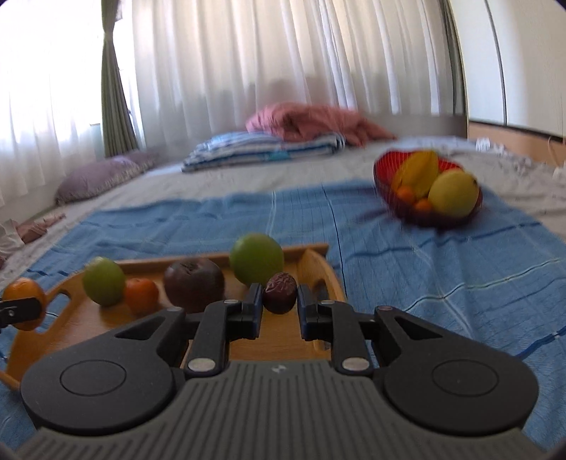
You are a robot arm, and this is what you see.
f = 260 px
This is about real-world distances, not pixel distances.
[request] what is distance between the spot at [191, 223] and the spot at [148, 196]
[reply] 45.9 cm.
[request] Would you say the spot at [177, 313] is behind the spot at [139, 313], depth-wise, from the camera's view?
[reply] No.
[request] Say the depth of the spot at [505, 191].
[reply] 45.5 cm.
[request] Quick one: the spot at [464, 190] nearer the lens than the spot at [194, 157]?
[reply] Yes.
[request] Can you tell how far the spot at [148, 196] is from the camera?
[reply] 83.6 cm.
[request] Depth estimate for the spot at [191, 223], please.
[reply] 49.1 cm.
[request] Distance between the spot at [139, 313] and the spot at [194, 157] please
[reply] 102.2 cm.
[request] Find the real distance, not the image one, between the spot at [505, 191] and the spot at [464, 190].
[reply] 28.6 cm.
